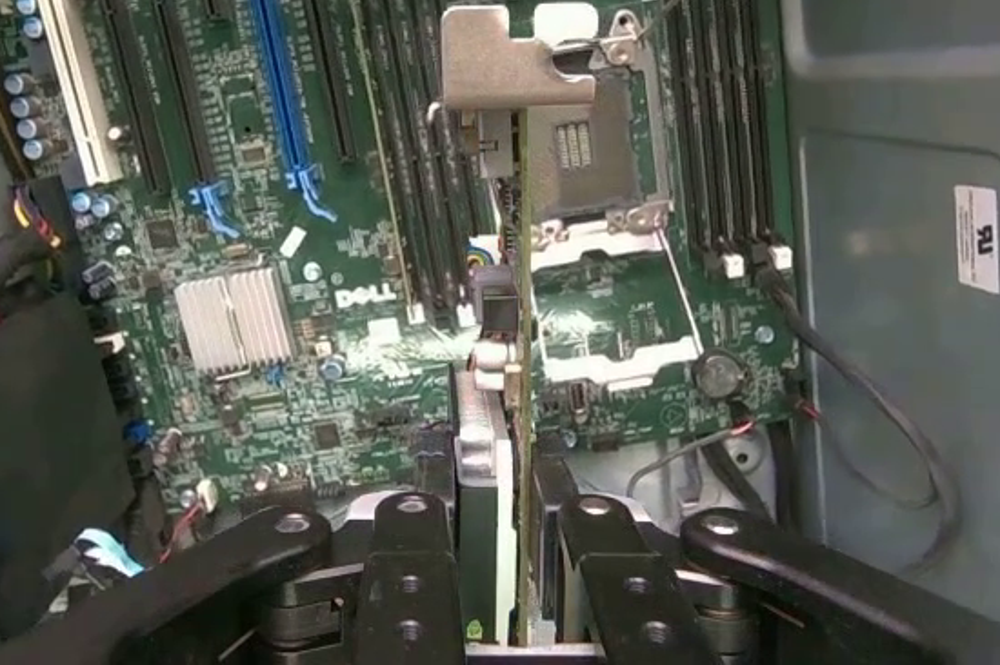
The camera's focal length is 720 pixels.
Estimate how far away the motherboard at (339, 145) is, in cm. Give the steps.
Actual size ≈ 30.6 cm
Edges: (69, 193), (778, 69)
Size in the image = √((778 − 69)² + (193 − 69)²) = 720 px
Distance from the camera = focal length × actual size ÷ size in the image = 720 × 30.6 ÷ 720 = 30.6 cm
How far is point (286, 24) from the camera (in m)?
0.294
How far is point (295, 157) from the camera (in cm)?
29.9
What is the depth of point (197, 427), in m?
0.332
